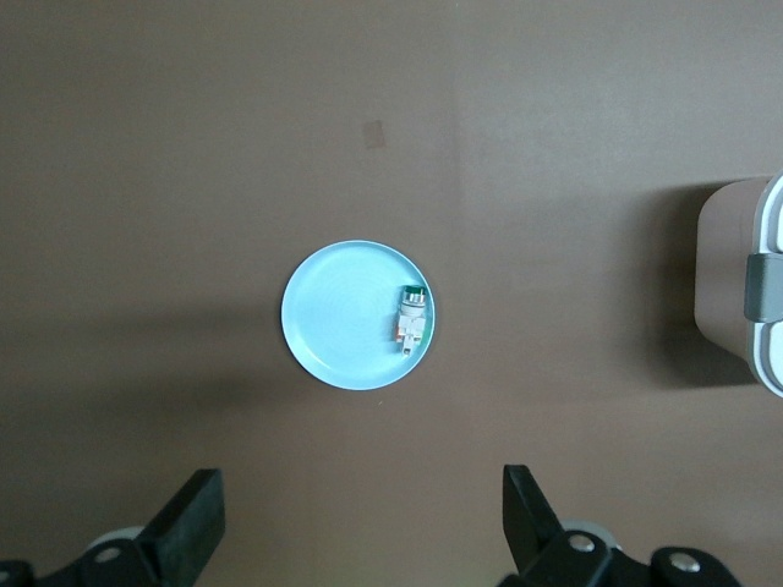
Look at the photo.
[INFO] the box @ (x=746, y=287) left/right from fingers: 34.0 centimetres to the right
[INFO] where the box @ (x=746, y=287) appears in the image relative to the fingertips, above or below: above
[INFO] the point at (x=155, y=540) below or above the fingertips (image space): below
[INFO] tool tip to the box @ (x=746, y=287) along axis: 28.3 centimetres
